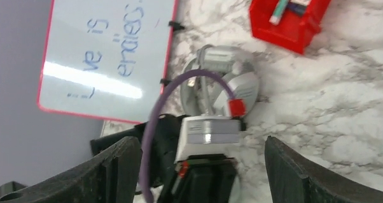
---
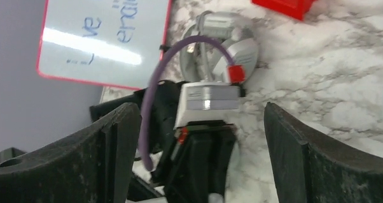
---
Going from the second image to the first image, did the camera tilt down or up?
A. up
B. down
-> A.
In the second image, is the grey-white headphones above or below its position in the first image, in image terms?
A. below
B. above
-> B.
